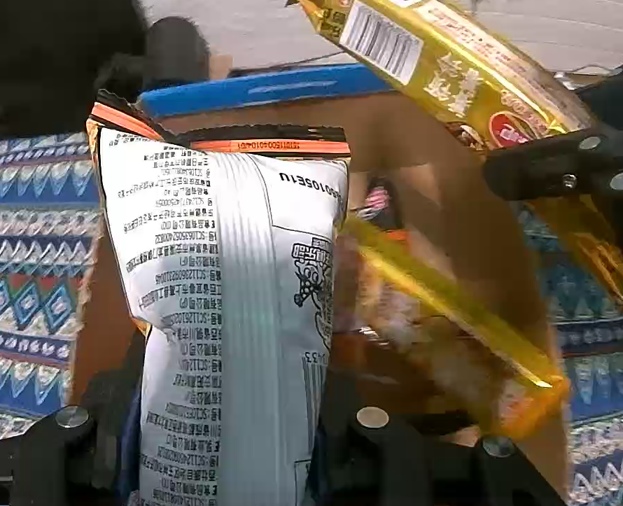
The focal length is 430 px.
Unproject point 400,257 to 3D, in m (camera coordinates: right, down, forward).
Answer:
(0.043, 0.003, 0.207)

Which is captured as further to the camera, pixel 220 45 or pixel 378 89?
pixel 220 45

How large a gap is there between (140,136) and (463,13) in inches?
4.72

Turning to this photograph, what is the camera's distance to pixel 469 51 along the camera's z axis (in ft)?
0.408

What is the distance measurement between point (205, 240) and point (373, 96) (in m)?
0.243

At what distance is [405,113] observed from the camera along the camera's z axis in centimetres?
30.5

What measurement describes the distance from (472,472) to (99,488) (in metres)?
0.069

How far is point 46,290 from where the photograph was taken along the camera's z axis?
1.082ft

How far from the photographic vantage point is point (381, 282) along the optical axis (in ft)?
0.664

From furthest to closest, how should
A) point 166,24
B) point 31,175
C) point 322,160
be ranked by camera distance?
point 166,24 > point 31,175 > point 322,160

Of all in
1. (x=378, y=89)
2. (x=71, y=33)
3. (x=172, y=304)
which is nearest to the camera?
(x=172, y=304)

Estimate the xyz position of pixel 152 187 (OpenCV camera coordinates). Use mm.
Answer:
(-35, -14, 89)

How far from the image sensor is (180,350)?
77 millimetres

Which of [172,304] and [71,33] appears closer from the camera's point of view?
[172,304]

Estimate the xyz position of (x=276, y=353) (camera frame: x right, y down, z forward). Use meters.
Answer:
(-0.006, 0.019, 0.081)

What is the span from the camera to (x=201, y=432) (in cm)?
7.3

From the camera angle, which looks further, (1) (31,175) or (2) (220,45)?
(2) (220,45)

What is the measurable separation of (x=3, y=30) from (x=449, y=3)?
538 mm

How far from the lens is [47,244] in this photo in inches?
13.60

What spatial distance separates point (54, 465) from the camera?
0.187 feet

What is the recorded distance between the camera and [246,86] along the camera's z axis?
0.916 feet

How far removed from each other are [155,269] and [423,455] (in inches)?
2.51

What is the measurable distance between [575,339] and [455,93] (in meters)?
0.237
